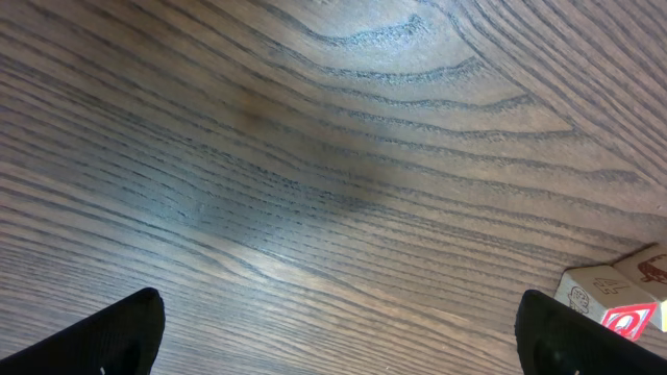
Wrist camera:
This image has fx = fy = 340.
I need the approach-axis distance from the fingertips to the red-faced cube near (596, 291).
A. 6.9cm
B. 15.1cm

A

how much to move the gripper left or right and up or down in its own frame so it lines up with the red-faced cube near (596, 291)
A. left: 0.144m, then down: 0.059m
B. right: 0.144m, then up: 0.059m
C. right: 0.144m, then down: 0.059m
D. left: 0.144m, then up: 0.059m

C

